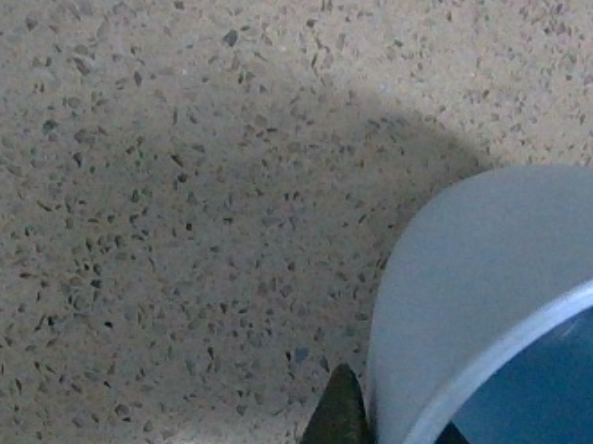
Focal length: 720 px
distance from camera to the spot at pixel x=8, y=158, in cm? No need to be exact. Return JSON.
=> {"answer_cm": 14}
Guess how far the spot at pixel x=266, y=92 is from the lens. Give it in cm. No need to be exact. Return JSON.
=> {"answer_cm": 17}
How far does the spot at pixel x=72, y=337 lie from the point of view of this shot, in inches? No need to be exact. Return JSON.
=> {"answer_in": 6}
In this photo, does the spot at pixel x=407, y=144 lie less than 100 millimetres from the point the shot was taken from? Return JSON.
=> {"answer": false}
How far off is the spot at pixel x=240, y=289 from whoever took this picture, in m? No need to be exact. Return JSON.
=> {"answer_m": 0.16}
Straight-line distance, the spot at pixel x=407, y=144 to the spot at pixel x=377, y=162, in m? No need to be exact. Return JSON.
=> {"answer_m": 0.01}
